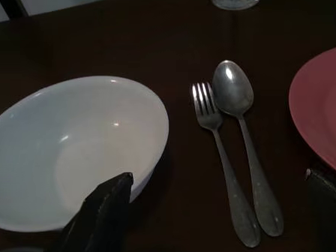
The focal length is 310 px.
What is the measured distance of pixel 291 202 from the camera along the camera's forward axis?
23.3 centimetres

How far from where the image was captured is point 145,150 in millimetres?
267

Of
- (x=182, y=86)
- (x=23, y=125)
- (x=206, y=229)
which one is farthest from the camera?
(x=182, y=86)

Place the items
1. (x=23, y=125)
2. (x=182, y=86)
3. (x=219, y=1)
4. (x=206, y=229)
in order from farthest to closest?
(x=219, y=1) → (x=182, y=86) → (x=23, y=125) → (x=206, y=229)

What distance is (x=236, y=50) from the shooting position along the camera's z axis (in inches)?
15.59

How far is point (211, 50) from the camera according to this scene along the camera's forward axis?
1.331 ft

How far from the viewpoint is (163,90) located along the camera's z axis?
35.8 centimetres

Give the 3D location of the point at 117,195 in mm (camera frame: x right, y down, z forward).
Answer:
(-15, 20, 91)

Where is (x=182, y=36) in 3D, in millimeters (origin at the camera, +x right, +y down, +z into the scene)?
(21, -127, 443)

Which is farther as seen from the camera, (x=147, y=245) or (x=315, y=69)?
(x=315, y=69)

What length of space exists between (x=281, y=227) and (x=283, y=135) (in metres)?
0.094

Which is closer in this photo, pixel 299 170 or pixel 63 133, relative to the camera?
pixel 299 170

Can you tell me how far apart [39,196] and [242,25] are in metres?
0.341

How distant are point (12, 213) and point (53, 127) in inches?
3.78

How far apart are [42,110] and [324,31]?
0.351 metres

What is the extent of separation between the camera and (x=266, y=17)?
0.446 meters

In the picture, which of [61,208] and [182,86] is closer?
[61,208]

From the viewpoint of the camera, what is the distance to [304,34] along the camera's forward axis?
1.293ft

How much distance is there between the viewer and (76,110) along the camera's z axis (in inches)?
11.97

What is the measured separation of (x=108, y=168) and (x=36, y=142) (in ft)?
0.238

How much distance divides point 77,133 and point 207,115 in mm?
130

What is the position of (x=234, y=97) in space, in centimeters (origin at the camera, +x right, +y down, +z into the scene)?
(6.8, -2.9, 31.3)

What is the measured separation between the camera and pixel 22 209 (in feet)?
0.795
